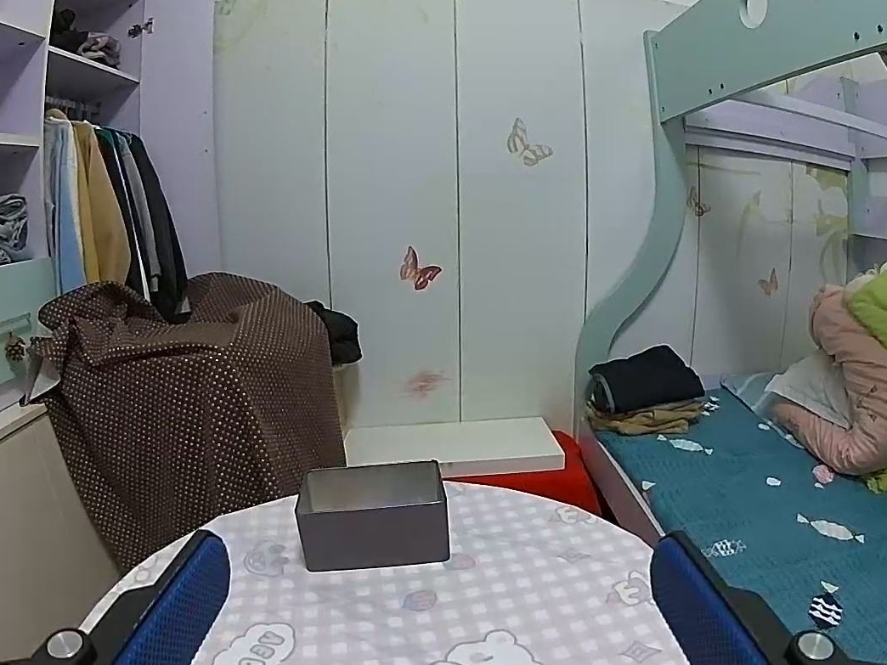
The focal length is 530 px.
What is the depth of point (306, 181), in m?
1.466
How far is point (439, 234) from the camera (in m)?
1.531
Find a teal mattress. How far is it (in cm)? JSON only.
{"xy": [805, 542], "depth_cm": 84.1}
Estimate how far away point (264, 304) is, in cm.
111.0
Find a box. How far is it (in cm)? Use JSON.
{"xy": [380, 515], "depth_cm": 46.8}
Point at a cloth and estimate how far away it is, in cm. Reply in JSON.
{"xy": [210, 415], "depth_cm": 85.6}
